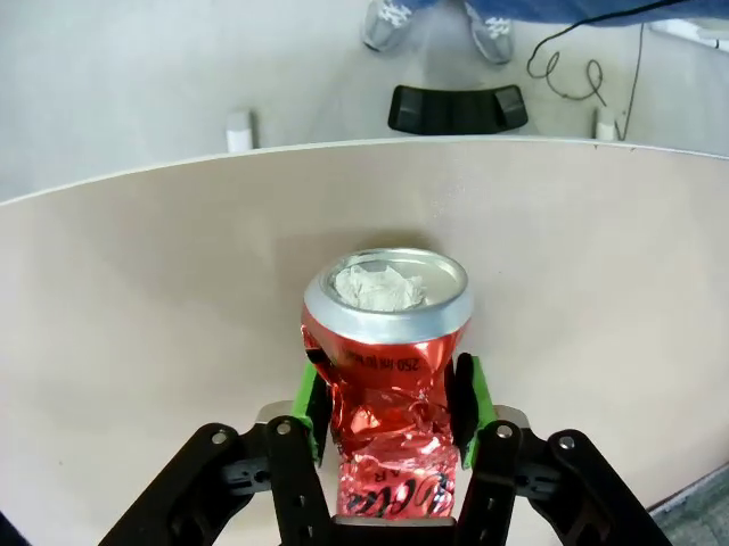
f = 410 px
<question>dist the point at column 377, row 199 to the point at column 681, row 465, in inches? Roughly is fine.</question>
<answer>14</answer>
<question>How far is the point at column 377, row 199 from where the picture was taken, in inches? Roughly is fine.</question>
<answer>5</answer>
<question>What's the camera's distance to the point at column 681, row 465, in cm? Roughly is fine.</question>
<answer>25</answer>
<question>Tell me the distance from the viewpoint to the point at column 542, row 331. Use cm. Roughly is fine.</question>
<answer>17</answer>
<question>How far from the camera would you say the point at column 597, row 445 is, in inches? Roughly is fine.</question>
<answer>8</answer>
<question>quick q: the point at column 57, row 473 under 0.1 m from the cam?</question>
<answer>No</answer>
